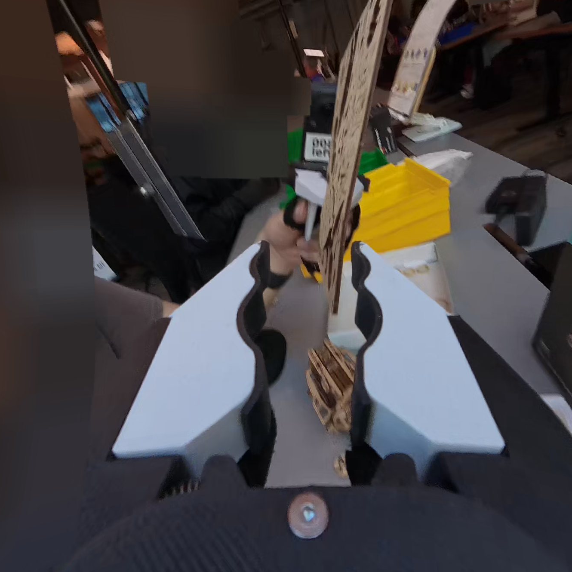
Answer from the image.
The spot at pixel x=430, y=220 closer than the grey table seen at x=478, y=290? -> no
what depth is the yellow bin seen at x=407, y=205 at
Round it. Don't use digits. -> twenty-three inches
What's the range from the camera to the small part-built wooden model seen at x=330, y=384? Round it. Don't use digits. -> fourteen inches
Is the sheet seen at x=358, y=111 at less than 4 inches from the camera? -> no
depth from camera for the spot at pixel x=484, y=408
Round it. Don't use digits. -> three inches
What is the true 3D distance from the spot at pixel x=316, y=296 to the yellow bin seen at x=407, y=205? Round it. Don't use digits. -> nine inches
